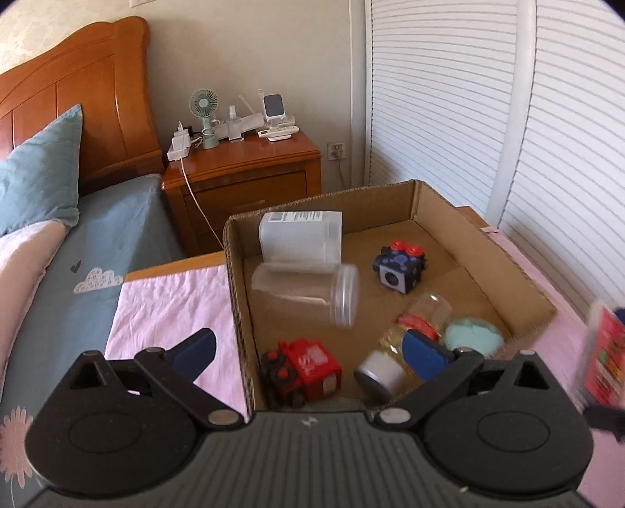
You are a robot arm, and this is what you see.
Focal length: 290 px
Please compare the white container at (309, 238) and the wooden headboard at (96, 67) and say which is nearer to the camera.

The white container

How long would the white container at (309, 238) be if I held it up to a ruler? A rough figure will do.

81 millimeters

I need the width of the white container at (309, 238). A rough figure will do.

54 millimeters

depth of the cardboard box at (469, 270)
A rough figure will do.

293 millimeters

